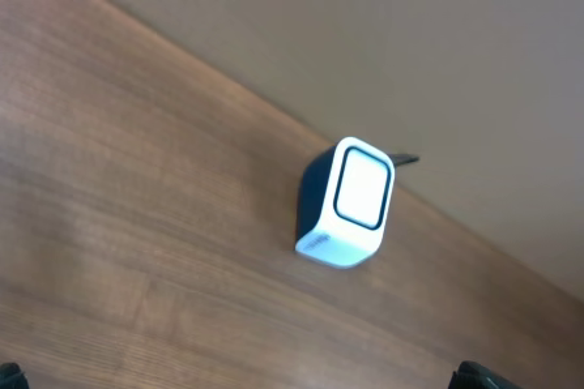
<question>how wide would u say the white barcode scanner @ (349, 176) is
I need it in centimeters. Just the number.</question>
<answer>10.5</answer>
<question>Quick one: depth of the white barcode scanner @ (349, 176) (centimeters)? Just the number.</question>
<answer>45.5</answer>
